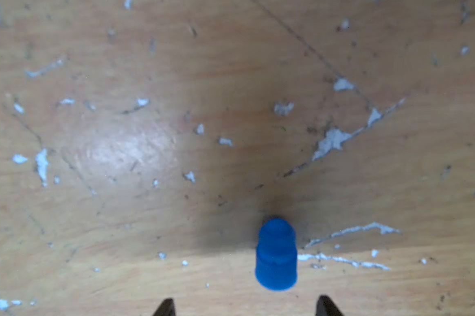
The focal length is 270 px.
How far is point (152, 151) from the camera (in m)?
0.09
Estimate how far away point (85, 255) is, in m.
0.11
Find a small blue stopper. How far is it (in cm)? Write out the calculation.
Position in the image: (277, 249)
Opposite edges: (256, 253), (297, 254)
Size in the image = sqrt((297 - 256)^2 + (254 - 253)^2) = 41 px
Real size: about 1.4 cm
Depth = focal length * real size / size in the image = 270 * 1.4 / 41 = 9.2 cm
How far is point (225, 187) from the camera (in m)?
0.10
